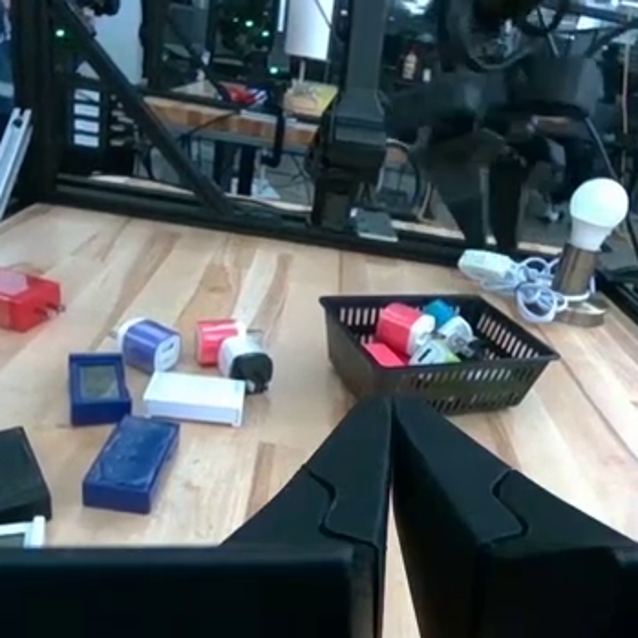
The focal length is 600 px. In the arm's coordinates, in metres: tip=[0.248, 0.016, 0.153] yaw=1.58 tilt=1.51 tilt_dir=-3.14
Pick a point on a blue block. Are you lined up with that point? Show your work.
Blue block: pixel (121, 478)
Where the gripper would land if it went straight down: below the image
Offset right in the image ≈ -0.109 m
Offset up in the image ≈ 0.155 m
Image right, in the arm's axes = (cos(yaw), sin(yaw)) = (cos(1.58), sin(1.58)) = (-0.009, 1.000)
Image up, in the arm's axes = (-sin(yaw), cos(yaw)) = (-1.000, -0.009)
Move = offset right × image right + offset up × image up = -0.109 × (-0.009, 1.000) + 0.155 × (-1.000, -0.009) = (-0.154, -0.110) m
New position = tip + move = (0.248, 0.016) + (-0.154, -0.110) = (0.094, -0.094) m
Distance to move = √((-0.154)² + (-0.110)²) = 0.189 m
Lined up (within 0.02 m)? 0.189 ≥ 0.02, so no
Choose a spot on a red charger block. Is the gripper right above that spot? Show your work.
Red charger block: pixel (8, 298)
Where the gripper would land if it went straight down: below the image
Offset right in the image ≈ -0.247 m
Offset up in the image ≈ 0.316 m
Image right, in the arm's axes = (cos(yaw), sin(yaw)) = (cos(1.58), sin(1.58)) = (-0.009, 1.000)
Image up, in the arm's axes = (-sin(yaw), cos(yaw)) = (-1.000, -0.009)
Move = offset right × image right + offset up × image up = -0.247 × (-0.009, 1.000) + 0.316 × (-1.000, -0.009) = (-0.314, -0.250) m
New position = tip + move = (0.248, 0.016) + (-0.314, -0.250) = (-0.066, -0.234) m
Distance to move = √((-0.314)² + (-0.250)²) = 0.401 m
Lined up (within 0.02 m)? 0.401 ≥ 0.02, so no
